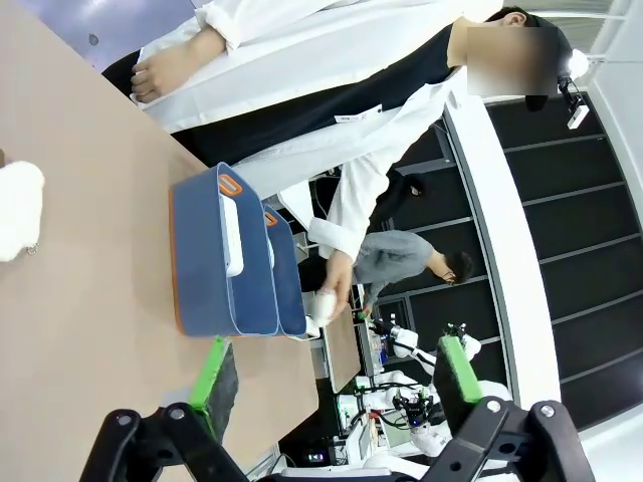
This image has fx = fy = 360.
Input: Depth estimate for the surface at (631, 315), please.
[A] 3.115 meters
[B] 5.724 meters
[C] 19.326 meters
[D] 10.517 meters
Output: [A] 3.115 meters
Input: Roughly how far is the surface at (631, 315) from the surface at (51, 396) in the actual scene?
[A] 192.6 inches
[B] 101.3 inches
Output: [A] 192.6 inches
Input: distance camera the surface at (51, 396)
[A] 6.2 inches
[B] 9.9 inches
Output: [B] 9.9 inches
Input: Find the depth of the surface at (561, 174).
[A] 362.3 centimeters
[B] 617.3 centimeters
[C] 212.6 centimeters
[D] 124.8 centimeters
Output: [A] 362.3 centimeters
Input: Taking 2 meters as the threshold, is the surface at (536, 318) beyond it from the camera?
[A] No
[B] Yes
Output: [B] Yes
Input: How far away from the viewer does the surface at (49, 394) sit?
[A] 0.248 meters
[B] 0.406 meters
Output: [A] 0.248 meters
